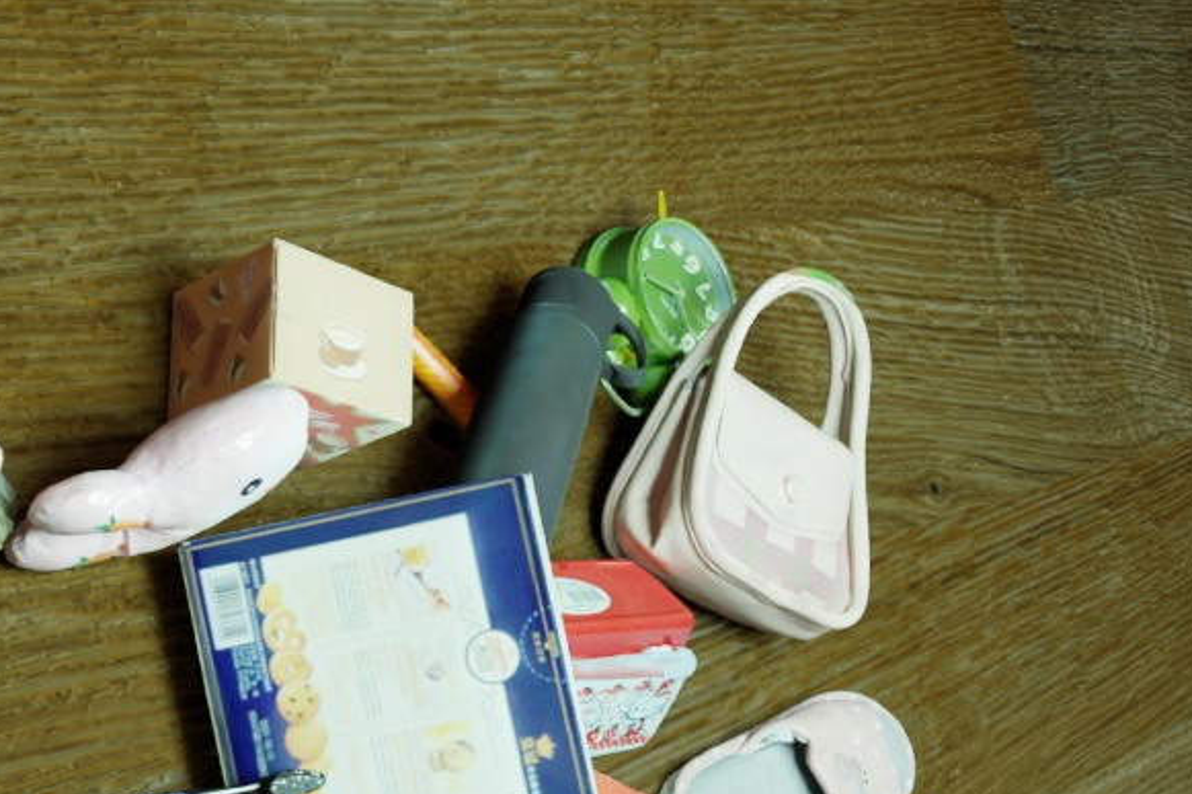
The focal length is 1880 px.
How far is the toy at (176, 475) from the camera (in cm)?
91.2
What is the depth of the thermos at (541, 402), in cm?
109.3
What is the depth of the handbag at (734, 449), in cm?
124.1
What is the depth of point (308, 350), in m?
0.955
